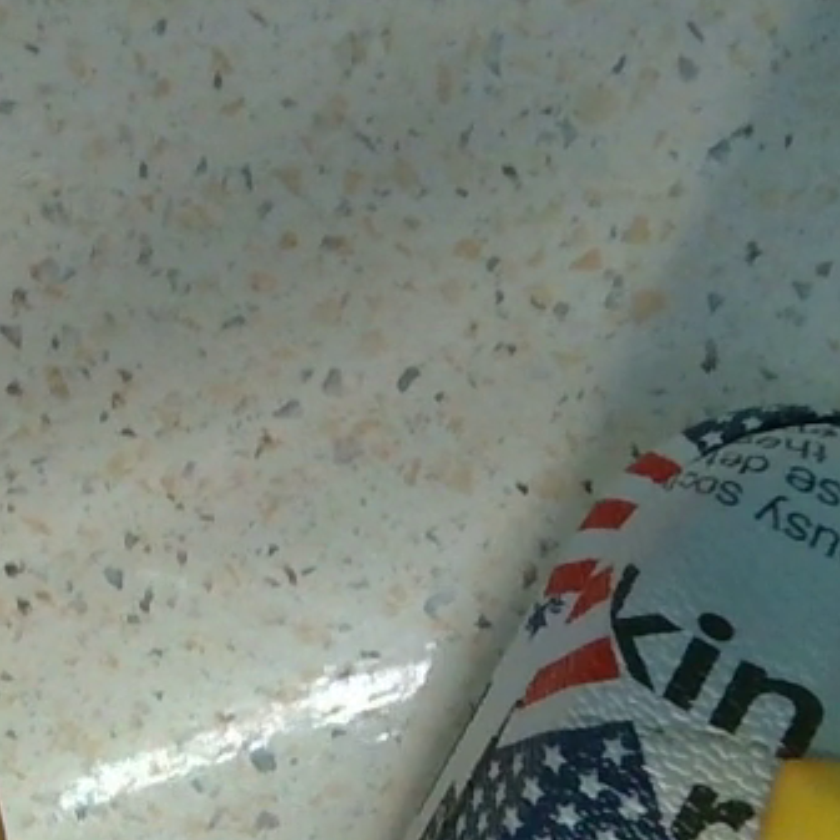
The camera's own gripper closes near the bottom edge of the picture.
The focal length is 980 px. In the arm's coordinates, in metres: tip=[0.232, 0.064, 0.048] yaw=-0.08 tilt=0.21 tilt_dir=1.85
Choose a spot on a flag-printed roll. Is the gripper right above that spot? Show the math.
Flag-printed roll: pixel (741, 719)
Going straight down, the gripper lands at: (404, 636)
Gap right in the image ≈ 0.033 m
Gap up in the image ≈ 0.008 m, ignoring height (the point only appears below the landing spot because of the viewpoint)
Image right, in the arm's axes = (cos(yaw), sin(yaw)) = (cos(-0.08), sin(-0.08)) = (0.997, -0.080)
Image up, in the arm's axes = (-sin(yaw), cos(yaw)) = (0.080, 0.997)
Move = gap right · image right + gap up · image up = 0.033 · (0.997, -0.080) + 0.008 · (0.080, 0.997) = (0.034, 0.005) m
Goal = tip + move = (0.232, 0.064) + (0.034, 0.005) = (0.266, 0.069) m
Length of the move = √(0.034² + 0.005²) = 0.034 m
Lined up (within 0.02 m)? 0.034 ≥ 0.02, so no
